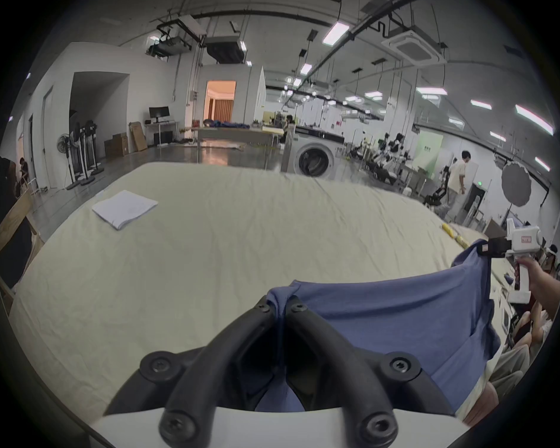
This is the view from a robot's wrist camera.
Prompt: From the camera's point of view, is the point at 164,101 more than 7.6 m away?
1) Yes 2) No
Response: 2

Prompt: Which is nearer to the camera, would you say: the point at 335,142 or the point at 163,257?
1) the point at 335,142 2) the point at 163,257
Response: 2

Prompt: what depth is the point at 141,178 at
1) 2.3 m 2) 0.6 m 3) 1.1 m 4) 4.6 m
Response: 2

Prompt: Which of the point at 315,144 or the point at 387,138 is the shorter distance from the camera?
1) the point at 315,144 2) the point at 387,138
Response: 1

